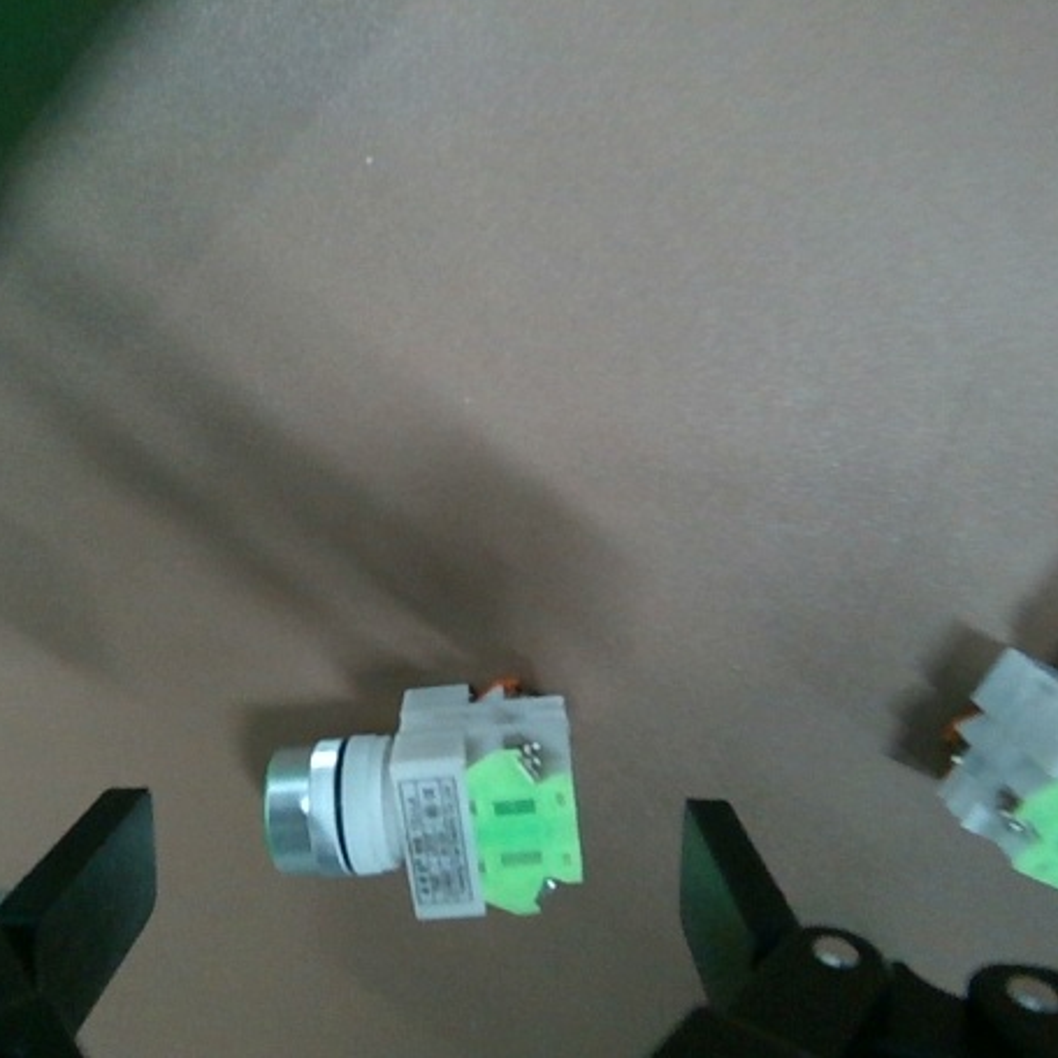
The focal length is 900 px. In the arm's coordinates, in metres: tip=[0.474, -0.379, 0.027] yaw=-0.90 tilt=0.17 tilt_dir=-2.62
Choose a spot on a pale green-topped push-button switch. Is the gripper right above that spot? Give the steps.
Pale green-topped push-button switch: at (423, 813)
Where the gripper would land: (423, 821)
Offset right in the image ≈ 0.000 m
Offset up in the image ≈ 0.001 m
Image right, in the arm's axes = (cos(yaw), sin(yaw)) = (cos(-0.90), sin(-0.90)) = (0.622, -0.783)
Image up, in the arm's axes = (-sin(yaw), cos(yaw)) = (0.783, 0.622)
Move = offset right · image right + offset up · image up = 0.000 · (0.622, -0.783) + 0.001 · (0.783, 0.622) = (0.001, 0.001) m
New position = tip + move = (0.474, -0.379) + (0.001, 0.001) = (0.475, -0.378) m
Length of the move = √(0.001² + 0.001²) = 0.001 m
Lined up (within 0.02 m)? 0.001 < 0.02, so yes
